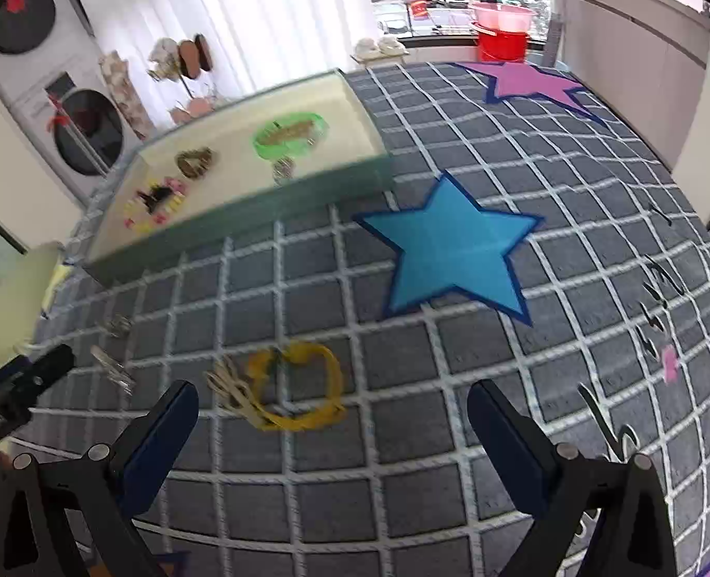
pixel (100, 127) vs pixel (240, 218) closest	pixel (240, 218)
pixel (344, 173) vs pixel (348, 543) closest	pixel (348, 543)
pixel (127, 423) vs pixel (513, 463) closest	pixel (513, 463)
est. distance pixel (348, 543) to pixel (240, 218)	0.22 m
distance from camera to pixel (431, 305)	0.18 m
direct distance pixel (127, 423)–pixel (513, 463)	0.23 m
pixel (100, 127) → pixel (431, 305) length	1.83 m
